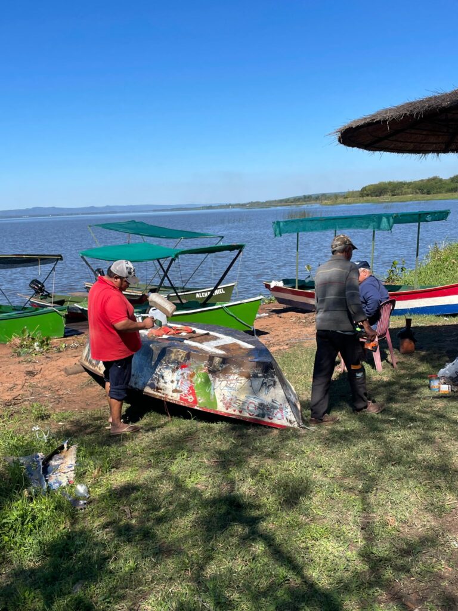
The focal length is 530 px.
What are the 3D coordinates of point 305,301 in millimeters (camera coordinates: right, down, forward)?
(2107, -123, 14484)

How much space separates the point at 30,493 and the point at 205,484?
4.55 feet

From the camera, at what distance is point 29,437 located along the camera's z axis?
5449 millimetres

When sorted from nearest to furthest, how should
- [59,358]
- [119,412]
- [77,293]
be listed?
[119,412] → [59,358] → [77,293]

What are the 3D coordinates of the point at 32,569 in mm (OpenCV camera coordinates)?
(-1263, 1697, 3387)

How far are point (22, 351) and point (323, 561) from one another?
31.0 ft

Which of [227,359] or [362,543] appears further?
[227,359]

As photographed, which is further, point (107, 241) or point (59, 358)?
point (107, 241)

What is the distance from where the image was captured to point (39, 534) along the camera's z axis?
12.1ft

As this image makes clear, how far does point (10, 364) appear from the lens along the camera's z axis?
998 centimetres

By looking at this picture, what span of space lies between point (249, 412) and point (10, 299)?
1793 cm

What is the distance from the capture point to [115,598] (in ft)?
10.0

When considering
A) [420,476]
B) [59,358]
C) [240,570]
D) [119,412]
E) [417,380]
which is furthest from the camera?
[59,358]

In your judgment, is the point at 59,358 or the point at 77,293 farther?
the point at 77,293

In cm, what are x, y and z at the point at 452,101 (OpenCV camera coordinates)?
(226, -206, 532)

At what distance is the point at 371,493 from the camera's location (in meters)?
4.00

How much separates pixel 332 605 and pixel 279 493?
3.89 ft

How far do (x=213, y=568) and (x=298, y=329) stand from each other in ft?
30.6

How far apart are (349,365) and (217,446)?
158 cm

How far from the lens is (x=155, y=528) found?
3.72 m

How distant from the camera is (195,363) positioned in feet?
18.8

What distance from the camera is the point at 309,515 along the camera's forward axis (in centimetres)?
378

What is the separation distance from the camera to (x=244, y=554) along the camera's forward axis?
3.37 m
